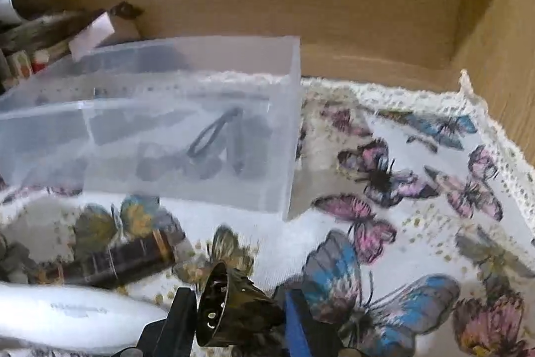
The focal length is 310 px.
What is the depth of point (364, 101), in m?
0.299
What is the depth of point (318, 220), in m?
0.181
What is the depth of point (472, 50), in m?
0.237
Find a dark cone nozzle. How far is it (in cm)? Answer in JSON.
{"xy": [235, 310], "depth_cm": 10.2}
